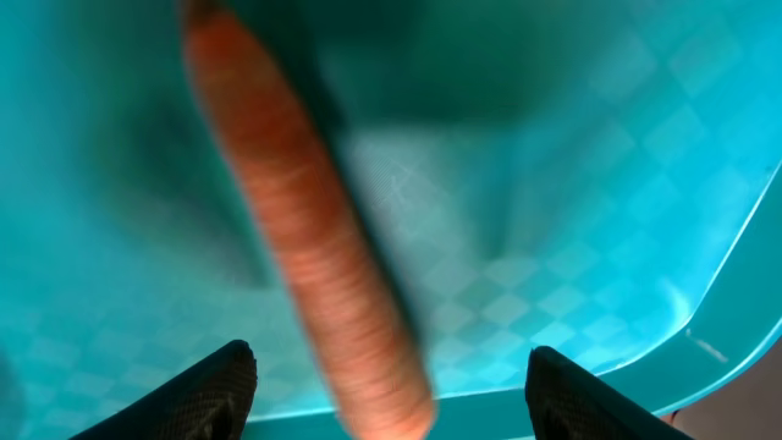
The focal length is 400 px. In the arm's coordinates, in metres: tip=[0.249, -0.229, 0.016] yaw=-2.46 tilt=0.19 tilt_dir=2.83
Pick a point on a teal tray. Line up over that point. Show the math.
Teal tray: at (587, 183)
Where the gripper would land: (383, 314)
Error right in the picture ≈ 0.051 m
Error up in the picture ≈ 0.034 m
Picture right, in the arm's axes = (cos(yaw), sin(yaw)) = (cos(-2.46), sin(-2.46)) = (-0.777, -0.630)
Picture up, in the arm's axes = (-sin(yaw), cos(yaw)) = (0.630, -0.777)
Move = error right · picture right + error up · picture up = 0.051 · (-0.777, -0.630) + 0.034 · (0.630, -0.777) = (-0.018, -0.059) m
New position = tip + move = (0.249, -0.229) + (-0.018, -0.059) = (0.231, -0.288) m
Distance to move = √((-0.018)² + (-0.059)²) = 0.062 m
Lined up before the move (within 0.02 m)? 0.062 ≥ 0.02, so no
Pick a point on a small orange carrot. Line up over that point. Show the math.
Small orange carrot: at (317, 256)
Where the gripper would land: (383, 314)
Error right in the picture ≈ -0.016 m
Error up in the picture ≈ 0.022 m
Picture right, in the arm's axes = (cos(yaw), sin(yaw)) = (cos(-2.46), sin(-2.46)) = (-0.777, -0.630)
Picture up, in the arm's axes = (-sin(yaw), cos(yaw)) = (0.630, -0.777)
Move = error right · picture right + error up · picture up = -0.016 · (-0.777, -0.630) + 0.022 · (0.630, -0.777) = (0.026, -0.007) m
New position = tip + move = (0.249, -0.229) + (0.026, -0.007) = (0.275, -0.236) m
Distance to move = √(0.026² + (-0.007)²) = 0.027 m
Lined up before the move (within 0.02 m)? 0.027 ≥ 0.02, so no
